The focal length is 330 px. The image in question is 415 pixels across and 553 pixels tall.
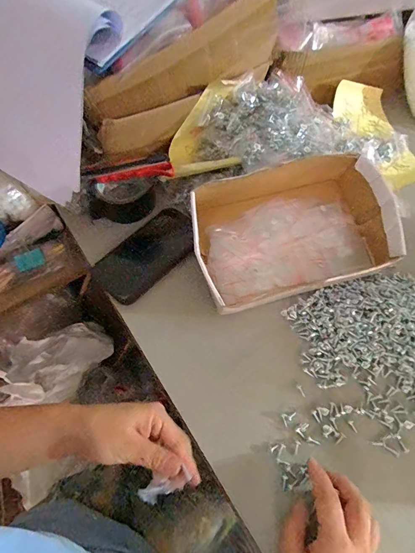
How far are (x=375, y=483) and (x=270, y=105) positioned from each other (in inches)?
20.32

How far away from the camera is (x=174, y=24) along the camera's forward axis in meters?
0.401

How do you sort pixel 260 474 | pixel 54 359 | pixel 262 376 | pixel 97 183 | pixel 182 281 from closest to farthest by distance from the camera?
pixel 260 474, pixel 262 376, pixel 182 281, pixel 97 183, pixel 54 359

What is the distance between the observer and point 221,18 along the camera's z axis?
0.427m

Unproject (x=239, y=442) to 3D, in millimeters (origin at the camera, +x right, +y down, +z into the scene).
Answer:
(35, 184, 370)

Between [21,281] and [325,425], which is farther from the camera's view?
[21,281]

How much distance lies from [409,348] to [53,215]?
57.0cm

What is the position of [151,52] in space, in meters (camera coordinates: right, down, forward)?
(-0.069, -0.273, 0.405)

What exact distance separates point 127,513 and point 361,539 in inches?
12.69

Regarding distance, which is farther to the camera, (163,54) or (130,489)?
(130,489)

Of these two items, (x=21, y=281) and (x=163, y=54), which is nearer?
(x=163, y=54)

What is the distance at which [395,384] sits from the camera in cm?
39.8

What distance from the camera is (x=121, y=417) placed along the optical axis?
0.328 metres

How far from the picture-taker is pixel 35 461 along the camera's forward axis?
336mm

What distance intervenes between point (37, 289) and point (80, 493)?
1.059 feet

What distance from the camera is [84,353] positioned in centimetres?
72.4

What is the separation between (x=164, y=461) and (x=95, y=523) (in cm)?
24.9

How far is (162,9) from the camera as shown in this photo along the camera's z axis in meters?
0.405

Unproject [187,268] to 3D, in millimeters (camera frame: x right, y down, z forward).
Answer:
(-29, -11, 471)

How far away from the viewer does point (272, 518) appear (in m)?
0.327

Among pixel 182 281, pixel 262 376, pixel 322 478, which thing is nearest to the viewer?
pixel 322 478

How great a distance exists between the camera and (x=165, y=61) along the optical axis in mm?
429

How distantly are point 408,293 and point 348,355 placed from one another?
0.121 meters
